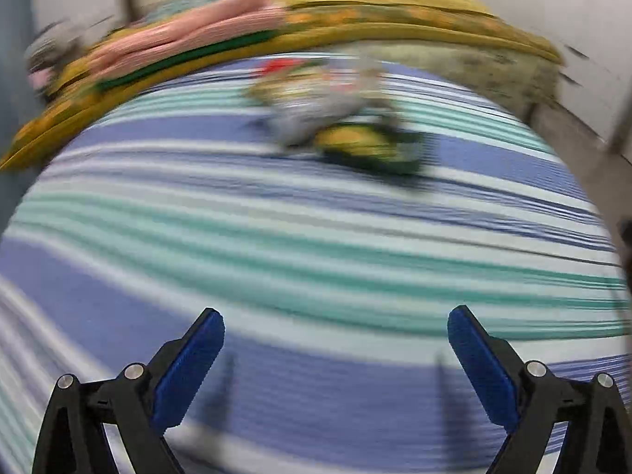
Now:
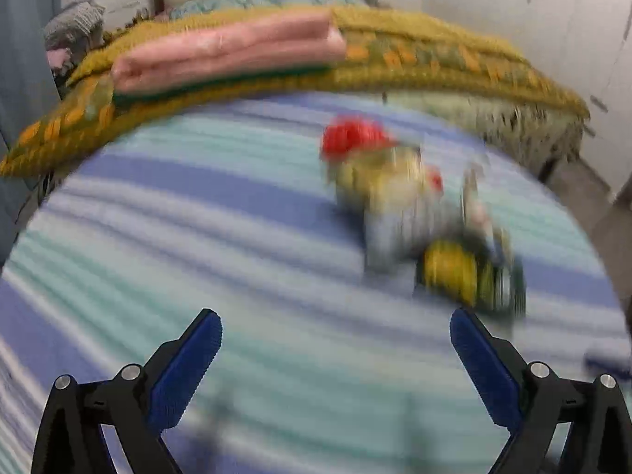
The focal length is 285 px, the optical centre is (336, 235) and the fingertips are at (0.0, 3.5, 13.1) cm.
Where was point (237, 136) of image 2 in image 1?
[191, 95]
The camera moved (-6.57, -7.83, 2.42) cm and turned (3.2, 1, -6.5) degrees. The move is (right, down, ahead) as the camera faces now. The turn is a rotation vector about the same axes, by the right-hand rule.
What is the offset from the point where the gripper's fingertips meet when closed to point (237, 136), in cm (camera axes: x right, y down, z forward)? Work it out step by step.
In image 1: (191, 95)
Lens distortion: too large to triangulate
Depth by eye ≈ 29.2 cm
Right of the camera ≈ -11.1 cm
Down from the camera ≈ -11.0 cm
Offset = (right, down, depth) − fingertips = (-11.1, -11.0, 29.2) − (0.0, 3.5, 13.1) = (-11.1, -14.5, 16.1) cm
Between the fingers? no
